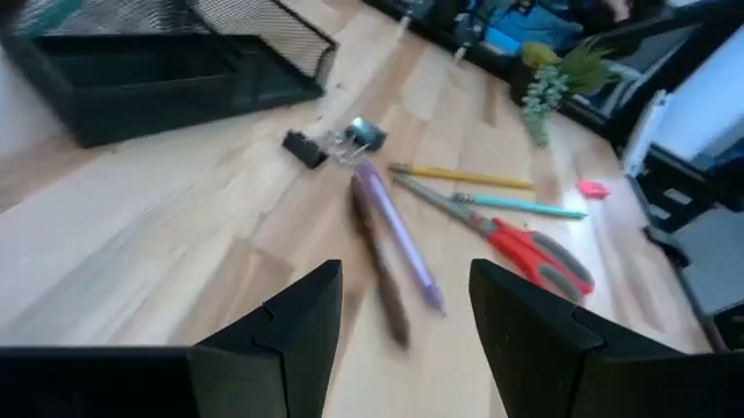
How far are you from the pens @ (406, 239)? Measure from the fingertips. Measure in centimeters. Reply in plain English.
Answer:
From the end effector fingertips to the pens @ (406, 239) it is 15.9 cm.
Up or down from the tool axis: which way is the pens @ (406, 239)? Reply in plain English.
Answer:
To aim directly at the pens @ (406, 239), the end effector must shift, in its own frame, down.
